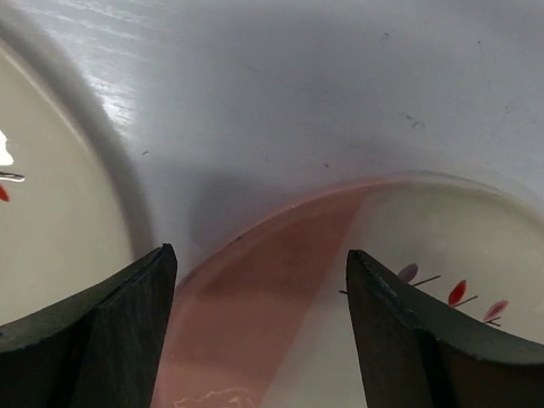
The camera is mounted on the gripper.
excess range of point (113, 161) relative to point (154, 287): 0.027 meters
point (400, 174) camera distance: 0.162 meters
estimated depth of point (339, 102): 0.151 meters
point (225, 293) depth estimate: 0.171 meters
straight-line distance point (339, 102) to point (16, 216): 0.118 meters
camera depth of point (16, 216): 0.149 meters
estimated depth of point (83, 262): 0.158 meters
